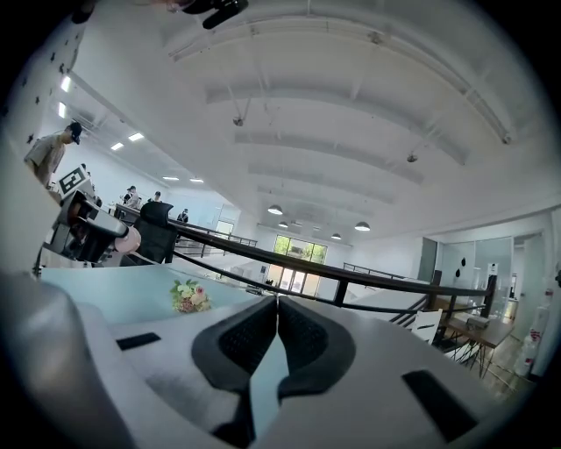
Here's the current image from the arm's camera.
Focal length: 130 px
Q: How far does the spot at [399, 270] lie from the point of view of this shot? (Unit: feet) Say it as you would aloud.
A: Eleven feet
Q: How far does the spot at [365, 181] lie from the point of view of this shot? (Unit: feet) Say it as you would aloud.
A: Thirteen feet
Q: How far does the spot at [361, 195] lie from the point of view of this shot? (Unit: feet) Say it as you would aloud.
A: Fourteen feet
